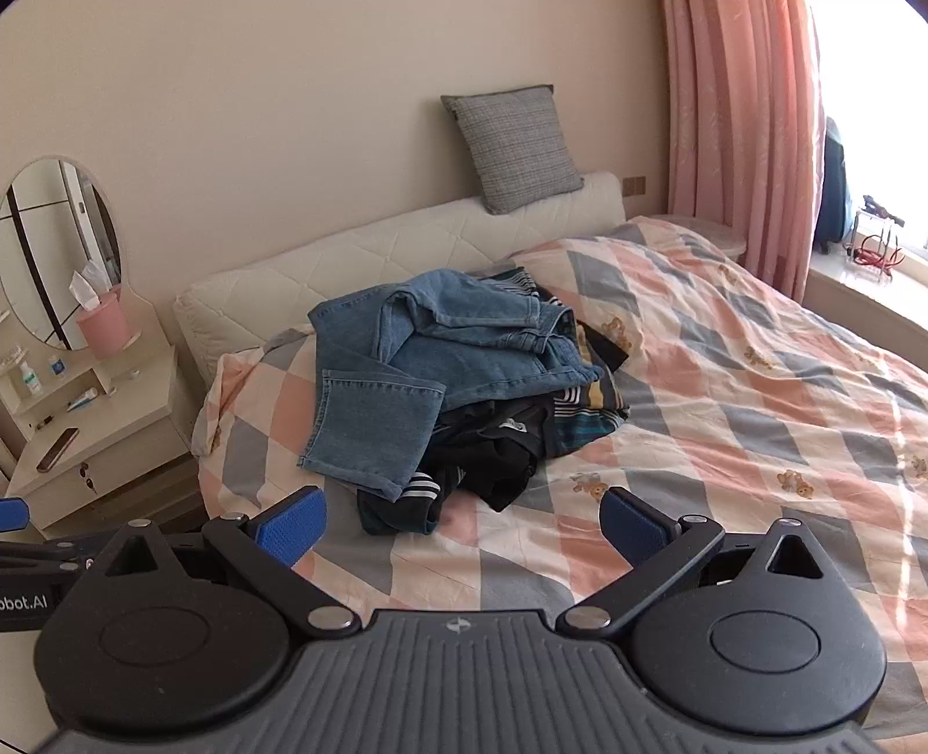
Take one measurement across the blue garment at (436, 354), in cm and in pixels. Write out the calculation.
True span ≈ 43.3 cm
Edge pixels: (313, 428), (534, 296)
Span in the image = √((534 - 313)² + (428 - 296)²) = 257 px
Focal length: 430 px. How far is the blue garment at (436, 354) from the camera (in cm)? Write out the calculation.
Distance from the camera = focal length × true span / span in the image = 430 × 43.3 / 257 = 72.4 cm
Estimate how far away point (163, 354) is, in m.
0.980
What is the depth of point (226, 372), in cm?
78.5
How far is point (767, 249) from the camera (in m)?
1.335
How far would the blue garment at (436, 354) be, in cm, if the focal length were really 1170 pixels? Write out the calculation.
Distance from the camera = focal length × true span / span in the image = 1170 × 43.3 / 257 = 197.1 cm
